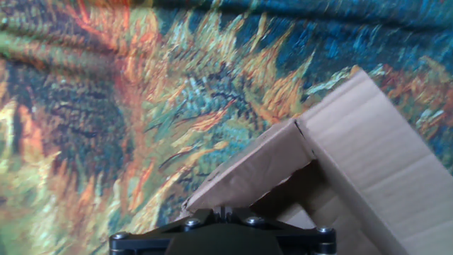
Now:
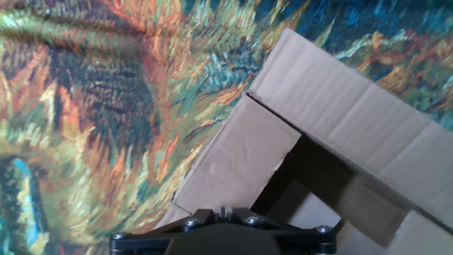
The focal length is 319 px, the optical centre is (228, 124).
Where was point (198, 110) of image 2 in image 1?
[175, 137]
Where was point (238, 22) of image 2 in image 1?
[218, 47]
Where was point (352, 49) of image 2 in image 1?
[332, 81]
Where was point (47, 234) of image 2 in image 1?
out of view
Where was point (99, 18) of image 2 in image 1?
[65, 33]
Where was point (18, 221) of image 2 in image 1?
out of view
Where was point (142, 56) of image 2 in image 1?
[114, 77]
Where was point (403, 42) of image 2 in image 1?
[381, 77]
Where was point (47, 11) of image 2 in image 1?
[4, 20]
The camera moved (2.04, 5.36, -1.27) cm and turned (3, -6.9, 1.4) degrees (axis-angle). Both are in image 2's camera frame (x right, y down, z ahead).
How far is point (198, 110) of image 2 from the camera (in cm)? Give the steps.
In image 1: (175, 137)
Lens distortion: small
Corrected for the turn = (175, 137) rotated by (-3, 6.9, -1.4) degrees = (214, 154)
Parallax in y = 154 − 110 = 44 px
Pixels from centre = 154 − 124 = 30 px
Depth = (focal length × move down − pixels from centre × move ahead) / parallax = (319 × 5.36 − 30 × (-1.27)) / 44 = (1709.84 − (-38.1)) / 44 = 1747.94 / 44 = 39.7 cm
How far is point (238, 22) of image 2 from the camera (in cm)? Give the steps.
In image 1: (218, 47)
Lens distortion: small
Corrected for the turn = (218, 47) rotated by (-3, 6.9, -1.4) degrees = (255, 64)
Parallax in y = 64 − 22 = 42 px
Pixels from centre = 64 − 124 = -60 px
Depth = (focal length × move down − pixels from centre × move ahead) / parallax = (319 × 5.36 − (-60) × (-1.27)) / 42 = (1709.84 − 76.2) / 42 = 1633.64 / 42 = 38.9 cm
